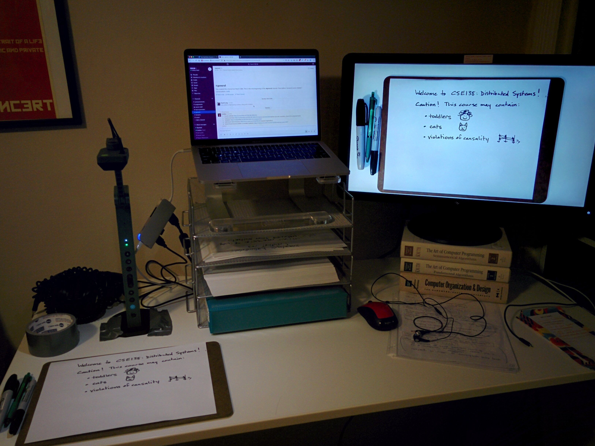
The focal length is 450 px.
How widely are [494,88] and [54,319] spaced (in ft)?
3.52

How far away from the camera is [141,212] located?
1.17m

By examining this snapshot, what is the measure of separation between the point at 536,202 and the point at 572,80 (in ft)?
0.90

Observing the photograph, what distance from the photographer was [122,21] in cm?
102

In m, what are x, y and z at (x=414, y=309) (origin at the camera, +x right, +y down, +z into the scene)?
(0.27, 0.20, 1.04)

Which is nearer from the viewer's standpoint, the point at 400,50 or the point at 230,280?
the point at 230,280

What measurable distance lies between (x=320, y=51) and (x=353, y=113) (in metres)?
0.20

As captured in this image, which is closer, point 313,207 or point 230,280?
point 230,280

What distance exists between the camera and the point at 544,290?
114 cm

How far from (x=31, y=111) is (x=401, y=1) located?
0.94m

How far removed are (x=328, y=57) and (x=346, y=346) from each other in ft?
2.40

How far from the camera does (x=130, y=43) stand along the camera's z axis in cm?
104

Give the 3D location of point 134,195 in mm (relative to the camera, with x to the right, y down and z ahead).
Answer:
(-422, -71, 1152)

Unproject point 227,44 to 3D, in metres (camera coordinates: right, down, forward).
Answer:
(-0.17, -0.44, 1.09)

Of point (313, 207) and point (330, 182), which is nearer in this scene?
point (330, 182)

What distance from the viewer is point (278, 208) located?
3.55 feet

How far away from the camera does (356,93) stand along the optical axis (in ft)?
3.50

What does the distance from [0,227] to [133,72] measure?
50cm

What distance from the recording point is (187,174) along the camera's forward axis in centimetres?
116

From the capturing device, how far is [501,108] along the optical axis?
1.01 metres

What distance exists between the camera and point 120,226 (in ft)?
2.86
